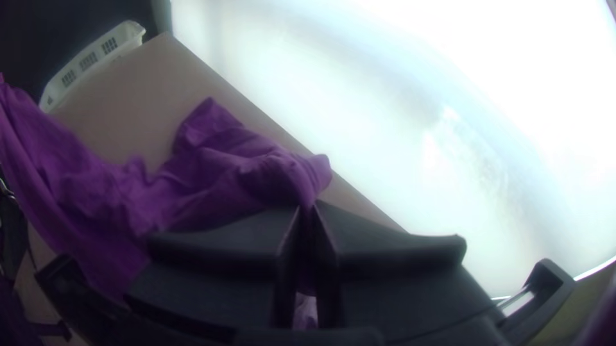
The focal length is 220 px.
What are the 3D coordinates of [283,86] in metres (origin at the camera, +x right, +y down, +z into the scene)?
(-0.069, -0.163, 0.580)

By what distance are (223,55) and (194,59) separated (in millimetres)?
205

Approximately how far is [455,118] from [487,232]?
317mm

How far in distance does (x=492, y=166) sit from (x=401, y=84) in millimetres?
241

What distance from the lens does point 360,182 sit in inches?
17.62

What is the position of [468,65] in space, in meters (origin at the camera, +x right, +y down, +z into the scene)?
(0.250, -0.128, 0.260)

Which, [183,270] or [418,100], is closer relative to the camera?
[183,270]

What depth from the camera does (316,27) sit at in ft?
1.36

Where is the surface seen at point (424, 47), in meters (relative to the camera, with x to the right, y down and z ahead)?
(0.189, -0.164, 0.298)

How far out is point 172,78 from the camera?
18.01 inches

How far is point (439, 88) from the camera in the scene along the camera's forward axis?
0.32 m

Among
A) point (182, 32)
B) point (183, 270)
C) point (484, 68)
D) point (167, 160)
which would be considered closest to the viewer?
point (183, 270)

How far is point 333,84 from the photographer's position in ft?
1.57

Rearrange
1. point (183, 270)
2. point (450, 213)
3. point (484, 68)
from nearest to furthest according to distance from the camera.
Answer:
point (183, 270), point (484, 68), point (450, 213)

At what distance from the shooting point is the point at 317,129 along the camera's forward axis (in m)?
0.56

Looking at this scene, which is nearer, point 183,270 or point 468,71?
point 183,270

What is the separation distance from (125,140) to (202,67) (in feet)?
0.86

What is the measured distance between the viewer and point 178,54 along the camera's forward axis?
0.51 meters

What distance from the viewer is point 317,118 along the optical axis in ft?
1.82

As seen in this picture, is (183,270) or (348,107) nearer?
(183,270)

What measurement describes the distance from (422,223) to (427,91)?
30.4cm

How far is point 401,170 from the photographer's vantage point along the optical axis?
45.9 centimetres
